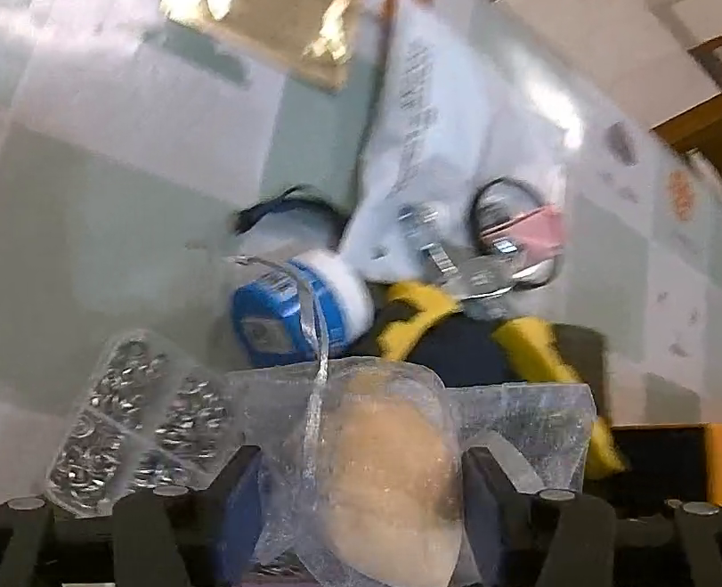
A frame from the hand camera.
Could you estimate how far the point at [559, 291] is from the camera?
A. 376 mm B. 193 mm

A

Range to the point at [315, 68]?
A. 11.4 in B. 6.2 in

A

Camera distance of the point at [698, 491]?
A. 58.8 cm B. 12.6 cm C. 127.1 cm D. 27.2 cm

D

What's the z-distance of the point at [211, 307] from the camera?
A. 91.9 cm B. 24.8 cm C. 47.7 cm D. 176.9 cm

B

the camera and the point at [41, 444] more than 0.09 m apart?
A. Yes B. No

A

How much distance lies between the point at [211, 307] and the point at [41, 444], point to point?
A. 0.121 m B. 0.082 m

B

